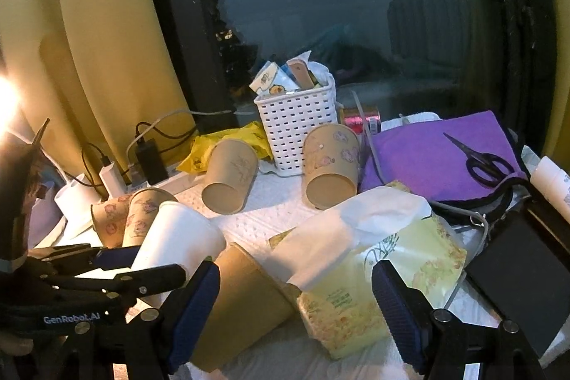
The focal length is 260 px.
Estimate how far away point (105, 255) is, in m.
0.173
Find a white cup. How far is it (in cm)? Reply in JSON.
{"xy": [182, 237], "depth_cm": 20.5}
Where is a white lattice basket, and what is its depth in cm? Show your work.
Location: (288, 117)
Endpoints: (267, 138), (337, 117)
Apparent size = sqrt((337 - 267)^2 + (138 - 117)^2) = 73 px
Real size: about 9.6 cm
Depth = focal length * real size / apparent size = 260 * 9.6 / 73 = 34.2 cm
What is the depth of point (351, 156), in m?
0.272
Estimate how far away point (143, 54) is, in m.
0.302
